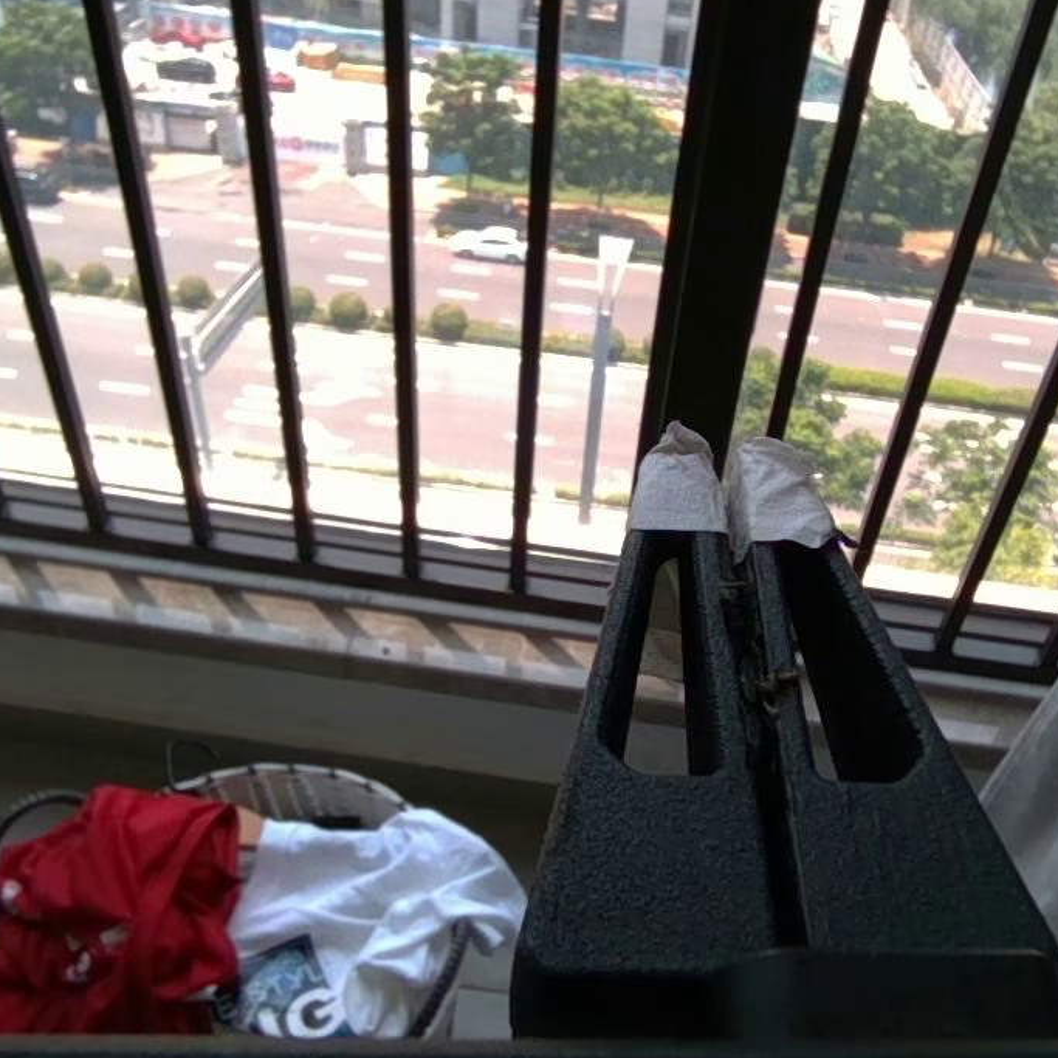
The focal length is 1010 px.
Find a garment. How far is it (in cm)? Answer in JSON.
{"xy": [118, 888], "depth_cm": 74.4}
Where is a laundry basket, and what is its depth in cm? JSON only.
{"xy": [291, 792], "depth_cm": 94.4}
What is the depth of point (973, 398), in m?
1.00
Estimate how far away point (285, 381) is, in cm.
102.2
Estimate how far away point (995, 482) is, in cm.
106.6
